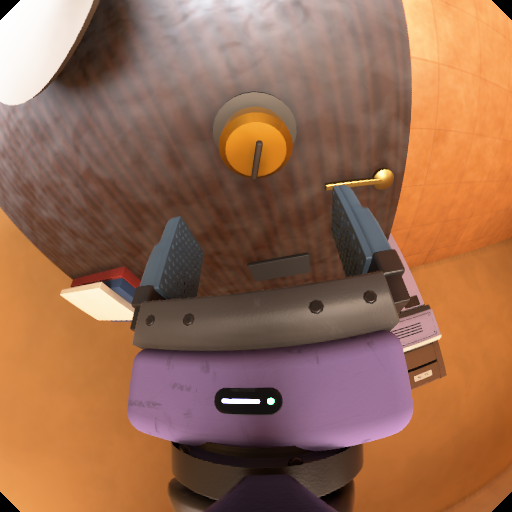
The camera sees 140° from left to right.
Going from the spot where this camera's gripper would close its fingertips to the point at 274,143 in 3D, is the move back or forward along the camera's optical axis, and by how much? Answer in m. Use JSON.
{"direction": "forward", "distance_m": 0.034}

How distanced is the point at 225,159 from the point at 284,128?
2.37 inches

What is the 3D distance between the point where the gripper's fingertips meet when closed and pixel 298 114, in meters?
0.16

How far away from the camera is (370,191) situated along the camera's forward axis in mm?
278

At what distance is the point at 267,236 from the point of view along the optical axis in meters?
0.35

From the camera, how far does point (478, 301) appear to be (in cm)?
130.0

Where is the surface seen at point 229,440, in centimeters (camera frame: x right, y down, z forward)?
(-0.7, 5.0, 4.1)

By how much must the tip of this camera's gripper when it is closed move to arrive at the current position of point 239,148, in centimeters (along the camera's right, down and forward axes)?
(-1.7, -7.3, 3.7)

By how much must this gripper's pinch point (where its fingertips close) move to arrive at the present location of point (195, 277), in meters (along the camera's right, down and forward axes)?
(-0.041, 0.035, 0.001)

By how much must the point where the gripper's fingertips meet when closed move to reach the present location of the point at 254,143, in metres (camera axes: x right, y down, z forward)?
(-0.004, -0.076, 0.033)

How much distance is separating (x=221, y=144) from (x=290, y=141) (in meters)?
0.06

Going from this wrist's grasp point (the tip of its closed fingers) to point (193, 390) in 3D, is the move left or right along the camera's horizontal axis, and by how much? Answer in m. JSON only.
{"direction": "left", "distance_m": 0.021}

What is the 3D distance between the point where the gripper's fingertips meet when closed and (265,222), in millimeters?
202

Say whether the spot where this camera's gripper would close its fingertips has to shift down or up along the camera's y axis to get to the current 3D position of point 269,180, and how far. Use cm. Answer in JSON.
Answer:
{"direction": "up", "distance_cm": 8.1}

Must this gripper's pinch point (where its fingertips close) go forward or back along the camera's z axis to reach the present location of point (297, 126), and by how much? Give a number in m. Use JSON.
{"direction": "forward", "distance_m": 0.080}

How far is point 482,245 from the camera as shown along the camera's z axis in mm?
1563

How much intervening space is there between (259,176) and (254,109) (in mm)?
65

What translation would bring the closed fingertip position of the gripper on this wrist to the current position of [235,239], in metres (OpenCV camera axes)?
(-0.037, -0.007, 0.227)

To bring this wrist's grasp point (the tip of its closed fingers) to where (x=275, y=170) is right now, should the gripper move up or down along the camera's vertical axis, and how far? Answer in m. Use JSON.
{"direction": "up", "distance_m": 0.060}

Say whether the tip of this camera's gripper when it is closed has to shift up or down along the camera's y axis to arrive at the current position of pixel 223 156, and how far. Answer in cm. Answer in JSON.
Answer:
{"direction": "up", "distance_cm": 7.0}
